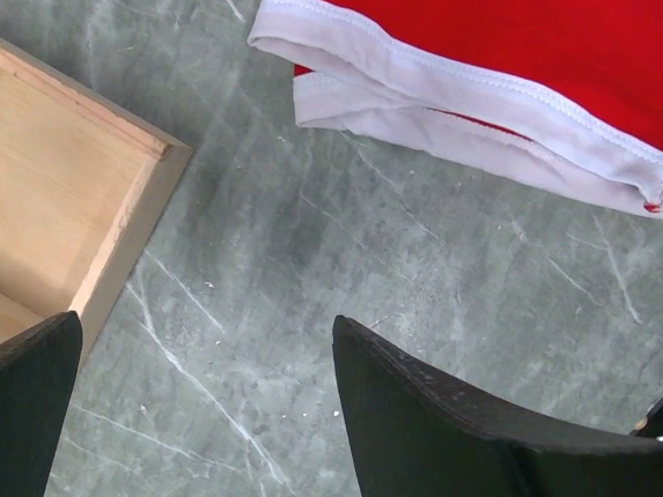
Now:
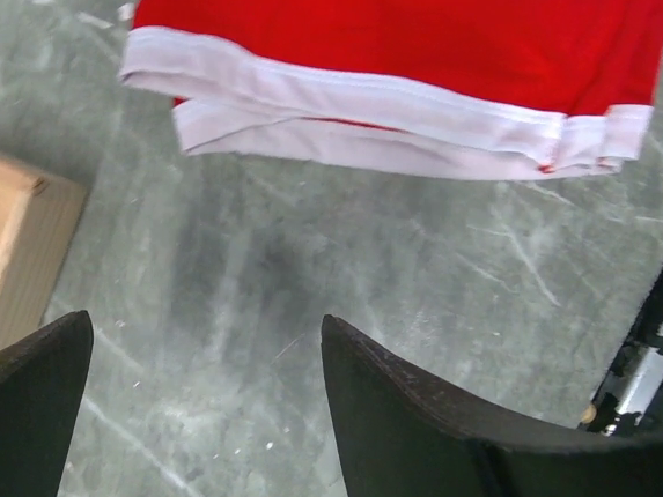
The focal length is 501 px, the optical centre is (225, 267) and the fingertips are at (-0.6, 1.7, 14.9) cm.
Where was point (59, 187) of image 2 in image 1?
[177, 151]
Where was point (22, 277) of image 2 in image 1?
[131, 235]
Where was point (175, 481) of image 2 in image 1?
[241, 433]
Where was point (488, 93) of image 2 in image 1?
[619, 121]
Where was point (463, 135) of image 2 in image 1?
[586, 158]
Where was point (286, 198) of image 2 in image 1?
[393, 184]
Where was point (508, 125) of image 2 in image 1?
[629, 157]
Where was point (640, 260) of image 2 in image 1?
out of view
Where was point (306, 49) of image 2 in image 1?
[446, 39]
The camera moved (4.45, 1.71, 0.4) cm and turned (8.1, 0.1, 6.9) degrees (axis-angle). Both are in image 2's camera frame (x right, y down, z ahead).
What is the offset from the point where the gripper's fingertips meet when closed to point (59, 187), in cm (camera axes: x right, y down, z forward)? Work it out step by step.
Match in image 1: (177, 151)
Lens distortion: small
With the camera's turn undone = (177, 151) rotated by (-8.1, -0.1, -6.9) degrees = (168, 230)
Disparity in x = 168 - 59 = 109 px
Pixels from centre = 168 - 225 = -57 px
Depth = (focal length * move right - pixels from centre * move ahead) / disparity = (501 * 4.45 - (-57) * 0.4) / 109 = (2229.45 - (-22.8)) / 109 = 2252.25 / 109 = 20.7 cm
Right of the camera = (x - centre x) * depth / focal length = (59 - 225) * 20.7 / 501 = -6.9 cm
Down from the camera = (y - centre y) * depth / focal length = (187 - 267) * 20.7 / 501 = -3.3 cm
From the fingertips = (right, down, depth) - fingertips = (-6.9, -3.3, 20.7) - (-0.6, 1.7, 14.9) = (-6.3, -5.0, 5.8) cm
Would closing now pinch that exact spot? no
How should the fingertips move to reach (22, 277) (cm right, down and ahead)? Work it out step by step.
Match in image 1: (131, 235)
Lens distortion: small
With the camera's turn undone = (131, 235) rotated by (-8.1, -0.1, -6.9) degrees = (131, 317)
Disparity in x = 131 - 22 = 109 px
Pixels from centre = 131 - 225 = -94 px
Depth = (focal length * move right - pixels from centre * move ahead) / disparity = (501 * 4.45 - (-94) * 0.4) / 109 = (2229.45 - (-37.6)) / 109 = 2267.05 / 109 = 20.8 cm
Right of the camera = (x - centre x) * depth / focal length = (22 - 225) * 20.8 / 501 = -8.4 cm
Down from the camera = (y - centre y) * depth / focal length = (277 - 267) * 20.8 / 501 = 0.4 cm
From the fingertips = (right, down, depth) - fingertips = (-8.4, 0.4, 20.8) - (-0.6, 1.7, 14.9) = (-7.8, -1.3, 5.9) cm
Would closing now pinch that exact spot? no
